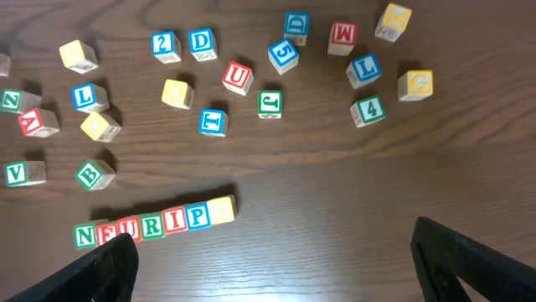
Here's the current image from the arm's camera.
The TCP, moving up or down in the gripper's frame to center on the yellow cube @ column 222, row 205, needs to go 0.134 metres down.
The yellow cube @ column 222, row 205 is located 0.254 metres from the end effector's fingertips.
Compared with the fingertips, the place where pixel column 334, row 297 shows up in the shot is lower.
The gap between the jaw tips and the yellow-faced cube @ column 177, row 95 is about 0.303 metres.
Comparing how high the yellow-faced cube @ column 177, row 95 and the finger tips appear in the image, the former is higher.
